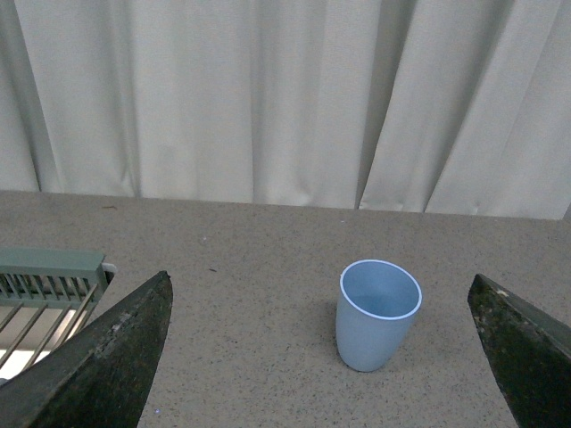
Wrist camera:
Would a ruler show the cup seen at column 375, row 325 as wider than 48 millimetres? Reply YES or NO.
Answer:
YES
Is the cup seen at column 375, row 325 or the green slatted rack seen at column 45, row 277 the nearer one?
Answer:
The cup
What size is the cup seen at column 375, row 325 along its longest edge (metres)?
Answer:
0.116 metres
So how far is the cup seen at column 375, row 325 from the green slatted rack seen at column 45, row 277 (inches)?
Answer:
17.5 inches
